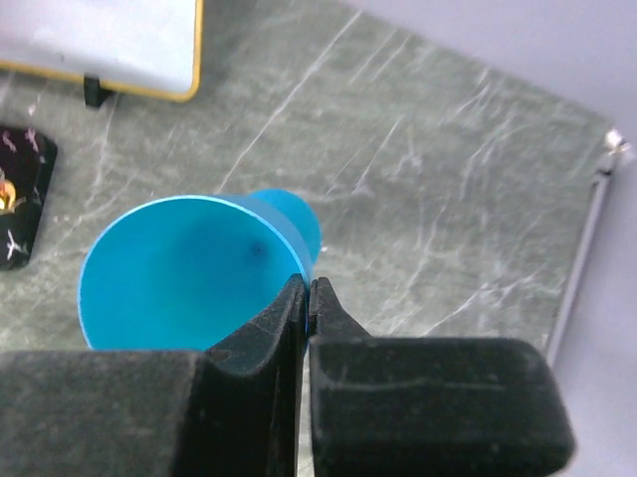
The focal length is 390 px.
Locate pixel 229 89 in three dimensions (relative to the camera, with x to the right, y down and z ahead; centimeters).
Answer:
(-10.4, -15.7, 41.9)

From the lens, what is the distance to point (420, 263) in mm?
420

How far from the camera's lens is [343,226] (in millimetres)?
416

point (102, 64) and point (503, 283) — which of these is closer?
point (102, 64)

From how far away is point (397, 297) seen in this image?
414 mm

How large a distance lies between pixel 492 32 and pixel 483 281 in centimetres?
26.4

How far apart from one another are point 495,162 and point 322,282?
37.2 cm

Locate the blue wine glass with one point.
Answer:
[179,268]

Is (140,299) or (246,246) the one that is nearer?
(140,299)

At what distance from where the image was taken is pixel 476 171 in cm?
43.7

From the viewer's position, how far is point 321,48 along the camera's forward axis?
434 millimetres

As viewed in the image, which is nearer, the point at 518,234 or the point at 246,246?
the point at 246,246

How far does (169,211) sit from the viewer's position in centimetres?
16.7

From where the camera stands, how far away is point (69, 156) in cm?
39.6

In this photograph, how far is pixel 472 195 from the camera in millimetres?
434

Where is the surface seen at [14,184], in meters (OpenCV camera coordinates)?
(-0.298, -0.049, 0.370)

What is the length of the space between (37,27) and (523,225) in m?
0.526

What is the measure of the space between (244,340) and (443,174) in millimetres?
390
